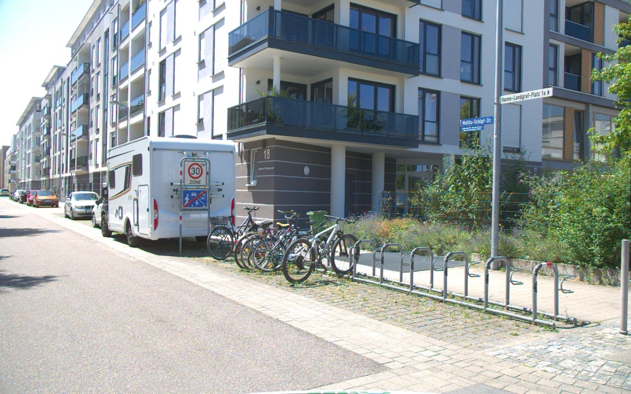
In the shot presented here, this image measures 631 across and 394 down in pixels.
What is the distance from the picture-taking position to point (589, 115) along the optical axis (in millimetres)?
31292

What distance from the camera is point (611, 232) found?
894 centimetres

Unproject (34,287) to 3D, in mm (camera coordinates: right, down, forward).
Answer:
(-4517, 1414, 8368)

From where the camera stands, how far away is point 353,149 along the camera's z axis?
931 inches

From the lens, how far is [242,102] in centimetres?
1965

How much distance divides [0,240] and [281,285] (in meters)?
12.2

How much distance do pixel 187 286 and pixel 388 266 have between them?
13.6 feet

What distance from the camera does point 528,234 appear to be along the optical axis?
11.1 metres

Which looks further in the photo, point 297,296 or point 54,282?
point 54,282

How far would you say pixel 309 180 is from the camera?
20.7m

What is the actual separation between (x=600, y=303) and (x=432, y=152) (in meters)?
18.2

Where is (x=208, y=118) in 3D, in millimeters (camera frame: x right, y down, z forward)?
(-5180, -3325, 24481)

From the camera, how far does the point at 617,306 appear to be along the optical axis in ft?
20.9

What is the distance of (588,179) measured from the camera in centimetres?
974

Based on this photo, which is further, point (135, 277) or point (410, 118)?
point (410, 118)

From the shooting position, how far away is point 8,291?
814 centimetres

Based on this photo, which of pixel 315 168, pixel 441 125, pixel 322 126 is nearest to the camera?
pixel 322 126

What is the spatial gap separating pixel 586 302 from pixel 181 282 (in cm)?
601

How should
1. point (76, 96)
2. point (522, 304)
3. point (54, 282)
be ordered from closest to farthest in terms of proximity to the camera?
1. point (522, 304)
2. point (54, 282)
3. point (76, 96)

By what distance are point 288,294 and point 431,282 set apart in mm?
2349

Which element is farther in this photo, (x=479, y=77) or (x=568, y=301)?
(x=479, y=77)

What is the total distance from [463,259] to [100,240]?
10542 millimetres

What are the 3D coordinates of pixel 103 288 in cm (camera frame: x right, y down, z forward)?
(-344, 143, 839)
